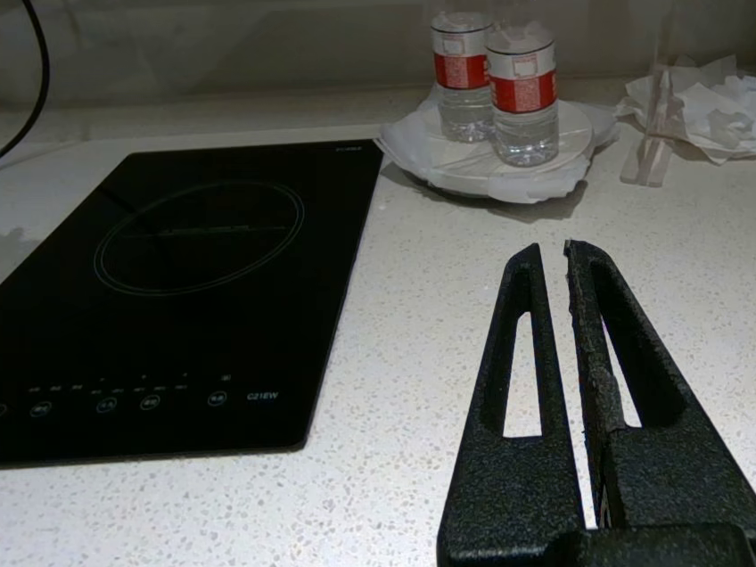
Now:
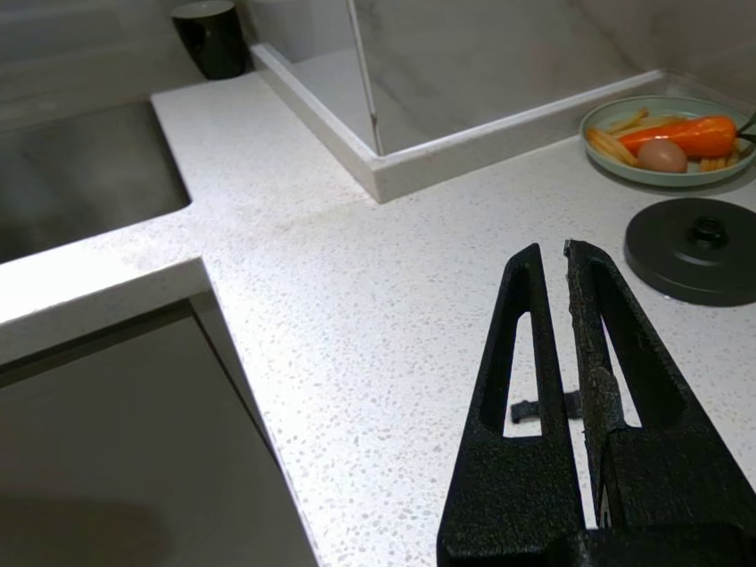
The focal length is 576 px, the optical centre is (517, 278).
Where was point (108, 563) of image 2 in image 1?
out of view
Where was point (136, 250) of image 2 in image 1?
out of view
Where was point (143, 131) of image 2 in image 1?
out of view
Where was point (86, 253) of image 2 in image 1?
out of view
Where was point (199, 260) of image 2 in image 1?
out of view
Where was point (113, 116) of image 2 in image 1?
out of view
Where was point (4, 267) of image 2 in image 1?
out of view
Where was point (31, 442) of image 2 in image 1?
out of view
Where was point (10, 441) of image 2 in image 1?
out of view
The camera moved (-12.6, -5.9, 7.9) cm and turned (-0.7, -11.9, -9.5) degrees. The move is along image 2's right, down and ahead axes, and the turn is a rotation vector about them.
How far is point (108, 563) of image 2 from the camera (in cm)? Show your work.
In image 1: out of view, so can't triangulate
Depth by eye ≈ 69.0 cm
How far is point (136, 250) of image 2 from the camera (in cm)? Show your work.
In image 1: out of view, so can't triangulate
Depth by eye ≈ 55.1 cm
